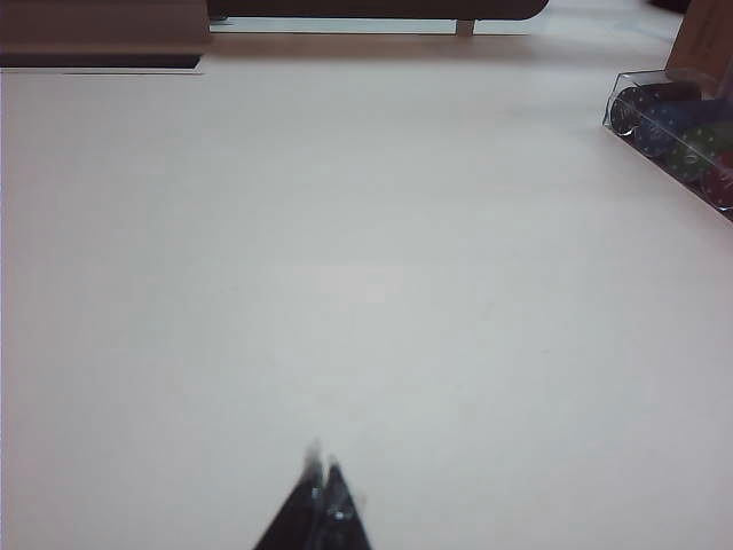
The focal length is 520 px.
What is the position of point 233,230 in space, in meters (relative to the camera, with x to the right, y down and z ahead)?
(-0.092, -0.028, 0.344)

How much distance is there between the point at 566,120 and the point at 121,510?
0.47 metres

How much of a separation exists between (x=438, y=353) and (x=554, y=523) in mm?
92

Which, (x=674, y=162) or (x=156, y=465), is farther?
(x=674, y=162)

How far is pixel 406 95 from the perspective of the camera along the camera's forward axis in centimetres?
53.6

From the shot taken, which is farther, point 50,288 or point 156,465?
point 50,288

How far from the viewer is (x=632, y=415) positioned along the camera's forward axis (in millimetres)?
238

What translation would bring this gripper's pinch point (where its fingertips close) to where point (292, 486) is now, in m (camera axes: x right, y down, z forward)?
(-0.023, 0.048, 0.112)

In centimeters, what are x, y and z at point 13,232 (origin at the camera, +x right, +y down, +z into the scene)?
(-23.3, -2.7, 33.8)

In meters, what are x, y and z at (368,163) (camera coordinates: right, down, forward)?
(-0.004, -0.089, 0.422)

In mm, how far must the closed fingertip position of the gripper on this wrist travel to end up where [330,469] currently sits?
126

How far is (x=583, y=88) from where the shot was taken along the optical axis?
22.11 inches

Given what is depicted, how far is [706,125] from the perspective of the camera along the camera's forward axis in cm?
40.1

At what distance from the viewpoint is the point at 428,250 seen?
13.06 inches

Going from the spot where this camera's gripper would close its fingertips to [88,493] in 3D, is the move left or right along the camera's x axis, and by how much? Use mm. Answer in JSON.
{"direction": "left", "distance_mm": 102}

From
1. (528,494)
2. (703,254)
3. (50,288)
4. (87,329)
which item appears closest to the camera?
(528,494)

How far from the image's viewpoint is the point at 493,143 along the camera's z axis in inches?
17.86

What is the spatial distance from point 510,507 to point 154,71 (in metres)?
0.57

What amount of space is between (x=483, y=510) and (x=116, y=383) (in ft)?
0.57

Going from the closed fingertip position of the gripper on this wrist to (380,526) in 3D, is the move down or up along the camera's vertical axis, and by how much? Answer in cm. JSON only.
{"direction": "down", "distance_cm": 5.8}

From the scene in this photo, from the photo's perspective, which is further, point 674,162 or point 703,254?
point 674,162

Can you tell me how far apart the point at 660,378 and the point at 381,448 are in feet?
0.47

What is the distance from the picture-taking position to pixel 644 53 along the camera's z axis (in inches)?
26.18

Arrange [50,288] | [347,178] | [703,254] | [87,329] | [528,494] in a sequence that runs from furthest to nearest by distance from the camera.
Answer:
[347,178], [703,254], [50,288], [87,329], [528,494]

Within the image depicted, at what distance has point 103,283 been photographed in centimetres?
30.0

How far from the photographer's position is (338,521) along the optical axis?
0.262ft

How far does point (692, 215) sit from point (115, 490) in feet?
1.27
